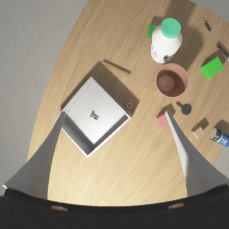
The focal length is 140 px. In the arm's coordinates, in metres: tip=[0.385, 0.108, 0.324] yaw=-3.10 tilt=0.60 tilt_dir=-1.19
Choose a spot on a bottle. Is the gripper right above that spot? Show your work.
Bottle: pixel (166, 40)
Where the gripper would land if it went straight down: (138, 97)
Error right in the image ~ 0.055 m
Error up in the image ~ 0.098 m
Image right, in the arm's axes = (cos(yaw), sin(yaw)) = (cos(-3.10), sin(-3.10)) = (-0.999, -0.042)
Image up, in the arm's axes = (-sin(yaw), cos(yaw)) = (0.042, -0.999)
Move = error right * image right + error up * image up = 0.055 * (-0.999, -0.042) + 0.098 * (0.042, -0.999) = (-0.051, -0.100) m
New position = tip + move = (0.385, 0.108) + (-0.051, -0.100) = (0.334, 0.008) m
Distance to move = sqrt((-0.051)**2 + (-0.100)**2) = 0.112 m
Lined up (within 0.02 m)? 0.112 >= 0.02, so no
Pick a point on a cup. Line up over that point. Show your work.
Cup: pixel (171, 81)
Where the gripper would land if it went straight down: (138, 97)
Error right in the image ~ 0.084 m
Error up in the image ~ 0.041 m
Image right, in the arm's axes = (cos(yaw), sin(yaw)) = (cos(-3.10), sin(-3.10)) = (-0.999, -0.042)
Image up, in the arm's axes = (-sin(yaw), cos(yaw)) = (0.042, -0.999)
Move = error right * image right + error up * image up = 0.084 * (-0.999, -0.042) + 0.041 * (0.042, -0.999) = (-0.082, -0.044) m
New position = tip + move = (0.385, 0.108) + (-0.082, -0.044) = (0.303, 0.064) m
Distance to move = sqrt((-0.082)**2 + (-0.044)**2) = 0.093 m
Lined up already (within 0.02 m)? 0.093 >= 0.02, so no
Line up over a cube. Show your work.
Cube: pixel (163, 120)
Where the gripper would land if it went straight down: (138, 97)
Error right in the image ~ 0.060 m
Error up in the image ~ -0.052 m
Image right, in the arm's axes = (cos(yaw), sin(yaw)) = (cos(-3.10), sin(-3.10)) = (-0.999, -0.042)
Image up, in the arm's axes = (-sin(yaw), cos(yaw)) = (0.042, -0.999)
Move = error right * image right + error up * image up = 0.060 * (-0.999, -0.042) + (-0.052) * (0.042, -0.999) = (-0.062, 0.049) m
New position = tip + move = (0.385, 0.108) + (-0.062, 0.049) = (0.323, 0.157) m
Distance to move = sqrt((-0.062)**2 + 0.049**2) = 0.079 m
Lined up already (within 0.02 m)? 0.079 >= 0.02, so no
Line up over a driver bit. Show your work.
Driver bit: pixel (115, 68)
Where the gripper would land if it went straight down: (138, 97)
Error right in the image ~ -0.054 m
Error up in the image ~ 0.072 m
Image right, in the arm's axes = (cos(yaw), sin(yaw)) = (cos(-3.10), sin(-3.10)) = (-0.999, -0.042)
Image up, in the arm's axes = (-sin(yaw), cos(yaw)) = (0.042, -0.999)
Move = error right * image right + error up * image up = -0.054 * (-0.999, -0.042) + 0.072 * (0.042, -0.999) = (0.057, -0.070) m
New position = tip + move = (0.385, 0.108) + (0.057, -0.070) = (0.442, 0.038) m
Distance to move = sqrt(0.057**2 + (-0.070)**2) = 0.090 m
Lined up already (within 0.02 m)? 0.090 >= 0.02, so no
